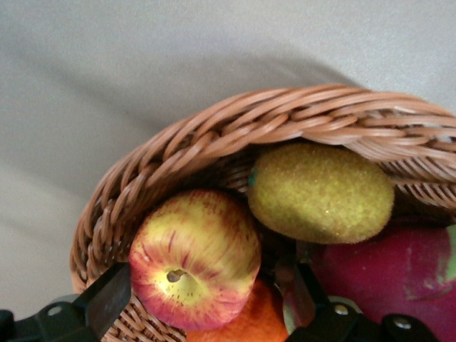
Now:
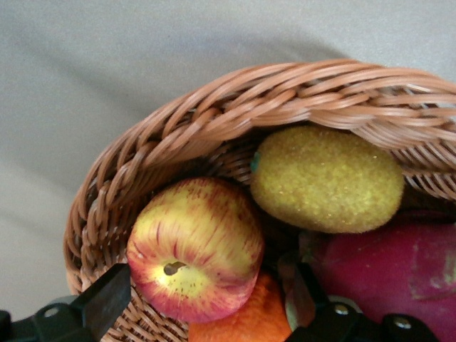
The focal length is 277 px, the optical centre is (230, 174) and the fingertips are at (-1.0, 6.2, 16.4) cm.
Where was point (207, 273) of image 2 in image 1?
[209, 287]
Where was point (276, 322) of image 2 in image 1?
[264, 326]
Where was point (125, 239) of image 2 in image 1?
[127, 250]
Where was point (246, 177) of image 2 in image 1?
[244, 188]
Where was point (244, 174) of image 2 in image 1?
[241, 186]
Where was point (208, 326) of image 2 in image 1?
[199, 333]
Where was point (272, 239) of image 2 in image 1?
[271, 248]
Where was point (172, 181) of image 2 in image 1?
[172, 194]
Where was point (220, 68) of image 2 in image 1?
[217, 85]
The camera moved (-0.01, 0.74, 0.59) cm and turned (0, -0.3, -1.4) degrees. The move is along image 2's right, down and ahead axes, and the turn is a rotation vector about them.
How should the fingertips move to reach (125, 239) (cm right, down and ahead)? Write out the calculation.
Same point in image 1: (127, 250)
Lens distortion: small
Corrected for the turn = (127, 250) rotated by (0, 0.3, 1.4) degrees = (127, 247)
Shift in y = 247 - 239 = 8 px, too small to triangulate
Depth by eye ≈ 15.3 cm
Right of the camera = (x - centre x) * depth / focal length = (125 - 230) * 15.3 / 277 = -5.8 cm
Down from the camera = (y - centre y) * depth / focal length = (239 - 174) * 15.3 / 277 = 3.6 cm
From the fingertips = (right, down, depth) - fingertips = (-5.8, 3.6, 15.3) - (-1.0, 6.2, 16.4) = (-4.8, -2.6, -1.1) cm
Is that point where the fingertips would close? no
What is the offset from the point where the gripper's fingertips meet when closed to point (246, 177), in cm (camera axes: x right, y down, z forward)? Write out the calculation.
Same point in image 1: (244, 188)
Lens distortion: small, but the parallax is too slight for a reliable depth
Depth by eye ≈ 16.5 cm
Right of the camera = (x - centre x) * depth / focal length = (246 - 230) * 16.5 / 277 = 1.0 cm
Down from the camera = (y - centre y) * depth / focal length = (177 - 174) * 16.5 / 277 = 0.2 cm
From the fingertips = (right, down, depth) - fingertips = (1.0, 0.2, 16.5) - (-1.0, 6.2, 16.4) = (2.0, -6.0, 0.1) cm
Is that point where the fingertips would close? no
